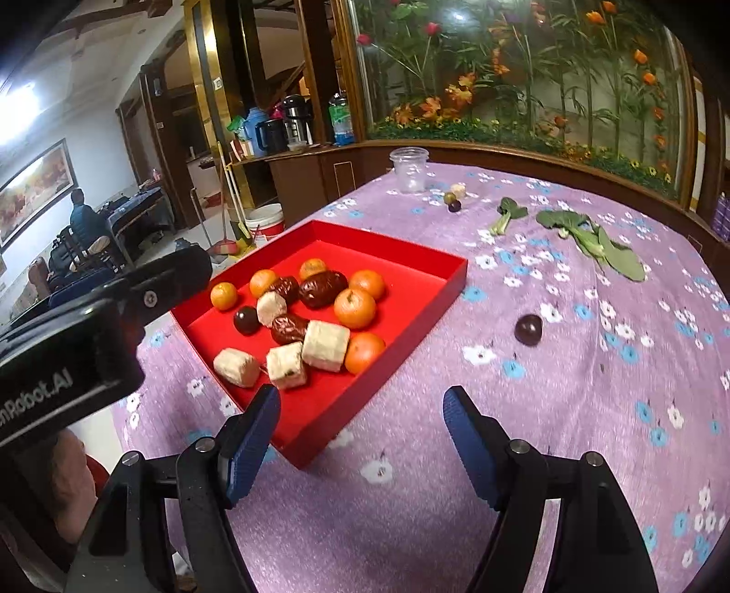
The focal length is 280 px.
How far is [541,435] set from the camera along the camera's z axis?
15.1 cm

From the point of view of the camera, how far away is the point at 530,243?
1.080 feet

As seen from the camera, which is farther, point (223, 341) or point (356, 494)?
point (223, 341)

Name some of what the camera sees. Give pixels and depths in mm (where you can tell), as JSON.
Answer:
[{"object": "dark fruit", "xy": [454, 206], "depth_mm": 421}, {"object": "clear plastic jar", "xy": [409, 170]}, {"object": "loose dark plum", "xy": [528, 330], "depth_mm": 205}]

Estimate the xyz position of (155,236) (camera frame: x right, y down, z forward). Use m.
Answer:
(-2.958, -1.124, 3.124)

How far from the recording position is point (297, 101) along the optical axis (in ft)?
4.672

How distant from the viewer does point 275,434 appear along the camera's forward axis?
18.2 centimetres

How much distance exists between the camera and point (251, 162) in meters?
1.636

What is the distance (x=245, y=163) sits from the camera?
1.623 m

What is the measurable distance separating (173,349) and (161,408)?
0.083 meters

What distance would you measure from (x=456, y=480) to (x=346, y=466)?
70mm

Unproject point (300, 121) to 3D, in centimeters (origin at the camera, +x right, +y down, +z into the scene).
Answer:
(-40.0, -128.3, 150.6)

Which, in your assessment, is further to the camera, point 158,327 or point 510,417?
point 158,327

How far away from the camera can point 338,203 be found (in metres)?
0.488

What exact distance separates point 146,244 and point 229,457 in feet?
14.235

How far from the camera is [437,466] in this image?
15.3 centimetres

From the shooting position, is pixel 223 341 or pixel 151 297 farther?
pixel 223 341

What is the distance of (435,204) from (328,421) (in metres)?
0.422
